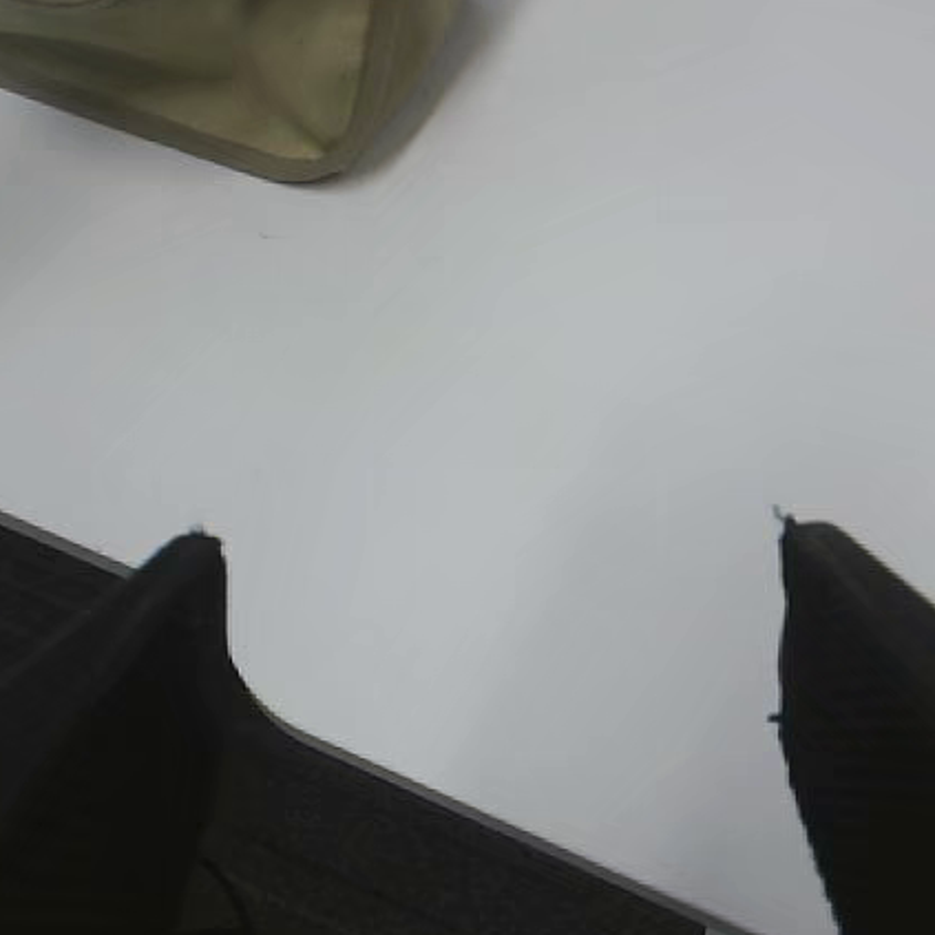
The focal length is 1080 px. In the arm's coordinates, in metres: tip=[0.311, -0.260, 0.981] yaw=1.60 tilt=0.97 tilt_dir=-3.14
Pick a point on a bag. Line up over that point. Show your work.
Bag: at (253, 36)
Going straight down, the gripper lands at: (475, 881)
Gap right in the picture ≈ -0.087 m
Gap up in the picture ≈ 0.299 m
Picture right, in the arm's axes = (cos(yaw), sin(yaw)) = (cos(1.60), sin(1.60)) = (-0.029, 1.000)
Picture up, in the arm's axes = (-sin(yaw), cos(yaw)) = (-1.000, -0.029)
Move = gap right × picture right + gap up × picture up = -0.087 × (-0.029, 1.000) + 0.299 × (-1.000, -0.029) = (-0.296, -0.096) m
New position = tip + move = (0.311, -0.260) + (-0.296, -0.096) = (0.015, -0.356) m
Distance to move = √((-0.296)² + (-0.096)²) = 0.311 m
Already lined up (within 0.02 m)? 0.311 ≥ 0.02, so no
